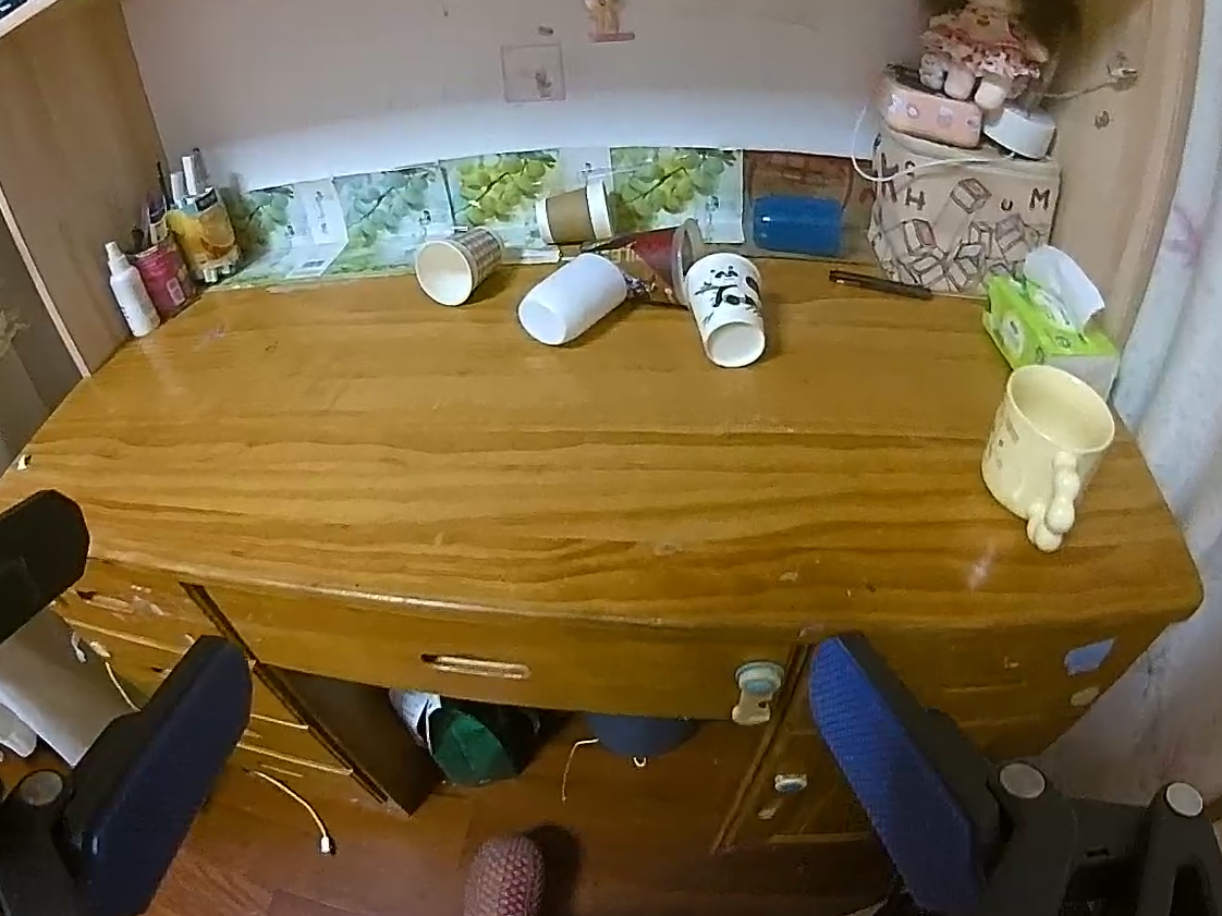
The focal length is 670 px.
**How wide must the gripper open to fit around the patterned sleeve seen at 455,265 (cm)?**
9.2 centimetres

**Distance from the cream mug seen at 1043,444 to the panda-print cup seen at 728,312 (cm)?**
27.1 centimetres

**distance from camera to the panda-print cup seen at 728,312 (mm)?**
523 millimetres

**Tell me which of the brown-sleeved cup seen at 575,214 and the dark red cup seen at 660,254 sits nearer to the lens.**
the dark red cup

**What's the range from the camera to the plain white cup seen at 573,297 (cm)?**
58.0 centimetres

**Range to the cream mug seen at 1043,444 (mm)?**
342 millimetres

